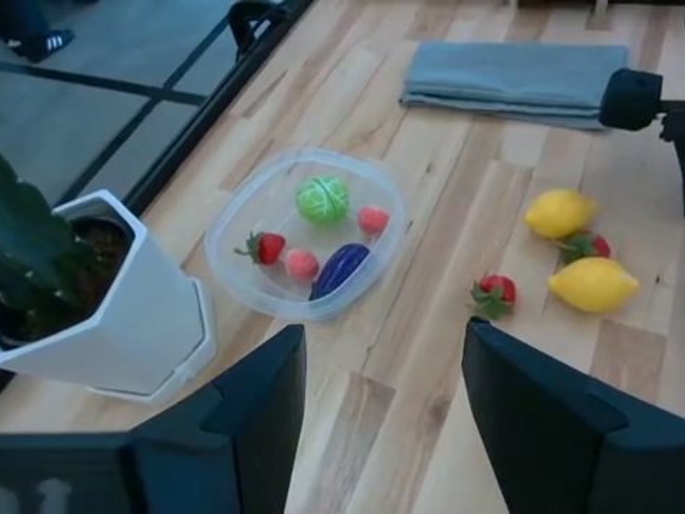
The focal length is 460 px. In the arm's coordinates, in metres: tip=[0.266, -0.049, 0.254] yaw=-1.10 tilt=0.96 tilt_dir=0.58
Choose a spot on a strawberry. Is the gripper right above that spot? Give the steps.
Strawberry: pixel (266, 243)
Where the gripper would land: (410, 502)
Error right in the picture ≈ -0.117 m
Error up in the picture ≈ 0.220 m
Picture right, in the arm's axes = (cos(yaw), sin(yaw)) = (cos(-1.10), sin(-1.10)) = (0.454, -0.891)
Picture up, in the arm's axes = (-sin(yaw), cos(yaw)) = (0.891, 0.454)
Move = error right · picture right + error up · picture up = -0.117 · (0.454, -0.891) + 0.220 · (0.891, 0.454) = (0.143, 0.204) m
Goal = tip + move = (0.266, -0.049) + (0.143, 0.204) = (0.409, 0.155) m
Distance to move = √(0.143² + 0.204²) = 0.249 m
Lined up (within 0.02 m)? 0.249 ≥ 0.02, so no
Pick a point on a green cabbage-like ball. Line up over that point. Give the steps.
Green cabbage-like ball: pixel (323, 197)
Where the gripper would land: (410, 502)
Error right in the picture ≈ -0.059 m
Error up in the picture ≈ 0.254 m
Picture right, in the arm's axes = (cos(yaw), sin(yaw)) = (cos(-1.10), sin(-1.10)) = (0.454, -0.891)
Picture up, in the arm's axes = (-sin(yaw), cos(yaw)) = (0.891, 0.454)
Move = error right · picture right + error up · picture up = -0.059 · (0.454, -0.891) + 0.254 · (0.891, 0.454) = (0.200, 0.168) m
Goal = tip + move = (0.266, -0.049) + (0.200, 0.168) = (0.466, 0.119) m
Distance to move = √(0.200² + 0.168²) = 0.261 m
Lined up before moving (within 0.02 m)? 0.261 ≥ 0.02, so no
